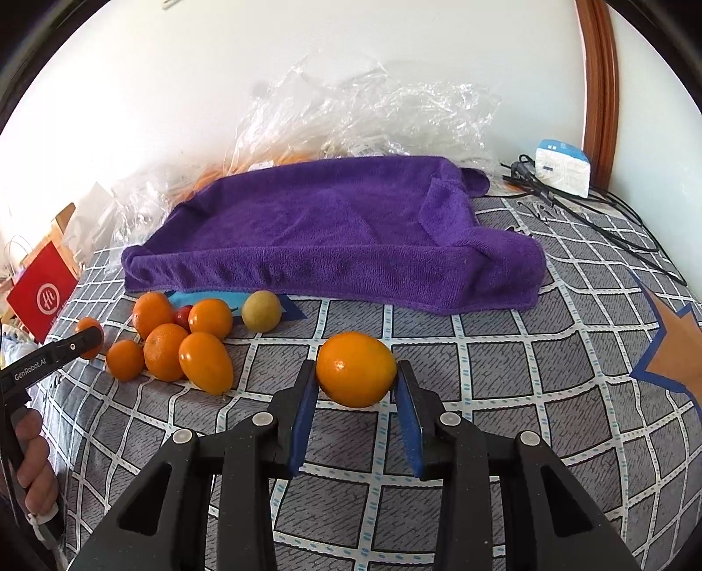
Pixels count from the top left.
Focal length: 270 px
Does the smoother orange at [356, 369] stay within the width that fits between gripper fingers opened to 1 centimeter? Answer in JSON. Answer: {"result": false}
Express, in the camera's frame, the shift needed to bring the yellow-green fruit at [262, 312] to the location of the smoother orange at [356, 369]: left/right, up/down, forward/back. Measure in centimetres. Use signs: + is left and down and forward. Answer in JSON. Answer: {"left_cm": -6.0, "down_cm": 1.8, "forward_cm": -6.5}
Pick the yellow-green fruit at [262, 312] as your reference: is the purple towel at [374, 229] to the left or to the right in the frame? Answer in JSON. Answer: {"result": "right"}
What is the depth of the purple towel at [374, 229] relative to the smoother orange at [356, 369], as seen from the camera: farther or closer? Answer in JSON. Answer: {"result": "farther"}
